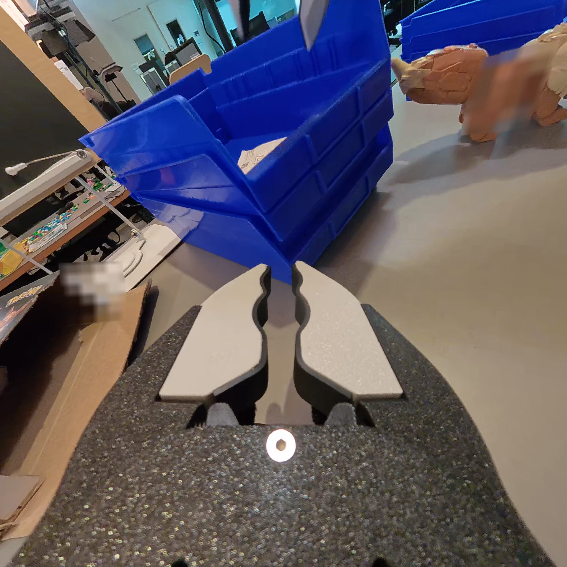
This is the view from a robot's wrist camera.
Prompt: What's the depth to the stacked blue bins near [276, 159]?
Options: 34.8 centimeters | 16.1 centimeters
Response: 16.1 centimeters

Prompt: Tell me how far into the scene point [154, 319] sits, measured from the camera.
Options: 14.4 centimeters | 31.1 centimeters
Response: 31.1 centimeters

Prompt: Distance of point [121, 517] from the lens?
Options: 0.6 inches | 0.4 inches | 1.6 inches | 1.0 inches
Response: 1.6 inches

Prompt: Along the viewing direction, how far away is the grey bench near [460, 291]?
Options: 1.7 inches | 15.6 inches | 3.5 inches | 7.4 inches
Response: 7.4 inches

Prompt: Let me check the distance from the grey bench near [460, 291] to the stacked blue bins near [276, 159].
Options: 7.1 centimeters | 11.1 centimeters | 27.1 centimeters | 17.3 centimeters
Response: 17.3 centimeters

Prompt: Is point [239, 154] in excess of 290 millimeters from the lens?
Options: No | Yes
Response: Yes

